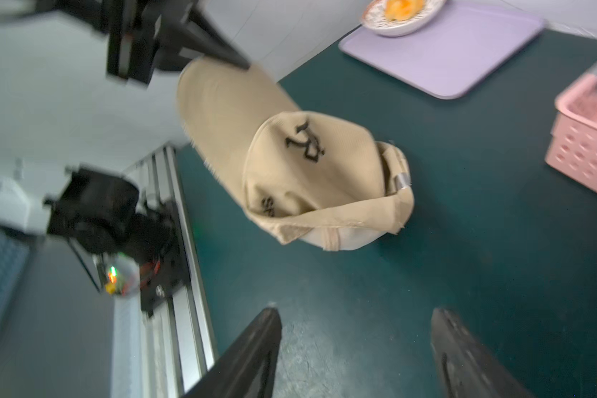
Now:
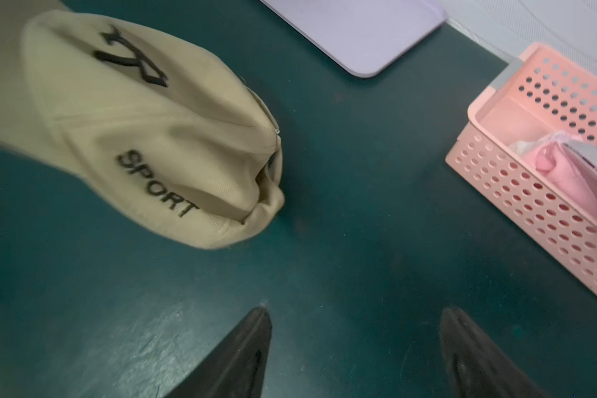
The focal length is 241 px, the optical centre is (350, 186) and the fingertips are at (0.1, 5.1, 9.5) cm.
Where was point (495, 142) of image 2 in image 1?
out of view
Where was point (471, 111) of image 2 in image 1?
[561, 102]
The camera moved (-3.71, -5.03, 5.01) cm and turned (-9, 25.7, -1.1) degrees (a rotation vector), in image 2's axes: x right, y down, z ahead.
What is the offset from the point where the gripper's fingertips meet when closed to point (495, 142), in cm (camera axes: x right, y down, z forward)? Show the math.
In image 1: out of view, so can't triangulate
Estimated depth ~ 27.7 cm
Right of the camera ~ 16.6 cm
Down from the camera ~ -4.6 cm
From the fingertips = (right, down, depth) - fingertips = (16.6, -4.6, 27.7) - (0.1, 5.1, 9.5) = (16.5, -9.7, 18.2) cm
Between the fingers? no
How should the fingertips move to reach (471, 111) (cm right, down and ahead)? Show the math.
In image 1: (561, 102)
Lens distortion: small
Without the rotation = (561, 102) rotated by (9, -25.7, 1.1) degrees = (425, 84)
Disparity in x = 425 - 471 = -46 px
Pixels from centre = 425 - 350 = 75 px
Depth = (focal length * move right - pixels from centre * move ahead) / disparity = (241 * (-3.71) - 75 * 5.01) / (-46) = (-894.11 - 375.75) / (-46) = -1269.86 / (-46) = 27.6 cm
Right of the camera ~ 13.8 cm
Down from the camera ~ -7.9 cm
From the fingertips = (right, down, depth) - fingertips = (13.8, -7.9, 27.6) - (0.1, 5.1, 9.5) = (13.7, -13.0, 18.1) cm
Between the fingers? no
